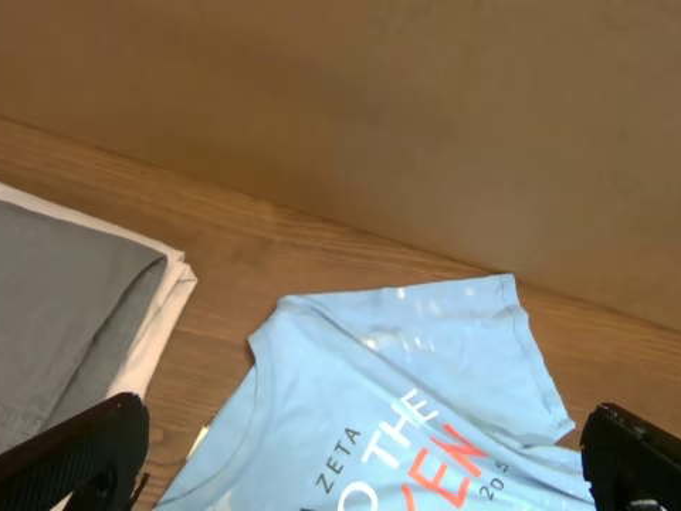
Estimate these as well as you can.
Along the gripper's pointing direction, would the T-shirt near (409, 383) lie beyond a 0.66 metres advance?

no

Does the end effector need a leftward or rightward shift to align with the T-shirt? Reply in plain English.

Pretty sure it's right.

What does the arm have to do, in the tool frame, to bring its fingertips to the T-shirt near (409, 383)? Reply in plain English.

You'd move 0.039 metres to the right, 0.243 metres down and 0.286 metres forward.

